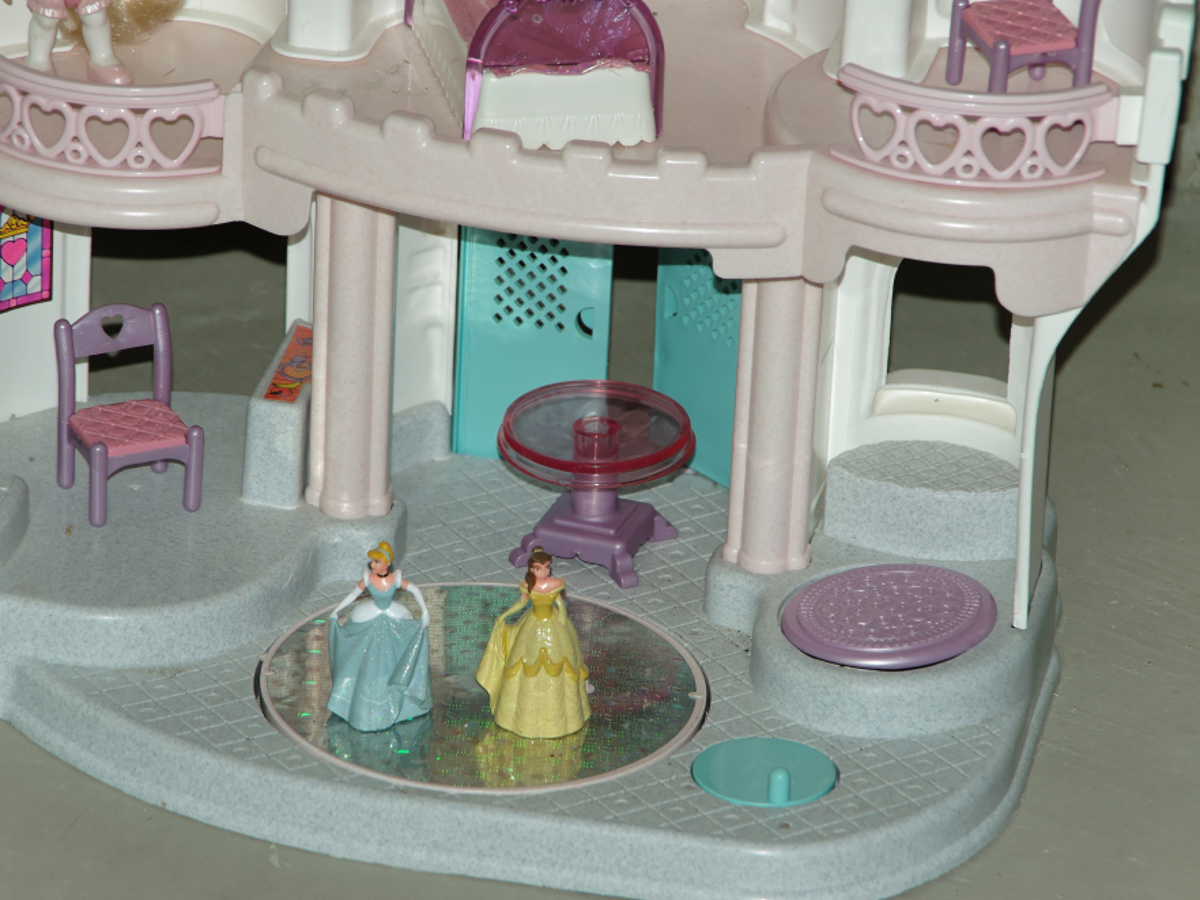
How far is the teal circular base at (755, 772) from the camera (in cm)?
343.8
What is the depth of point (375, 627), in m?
3.436
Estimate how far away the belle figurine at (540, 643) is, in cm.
345.7
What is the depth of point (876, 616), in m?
3.497
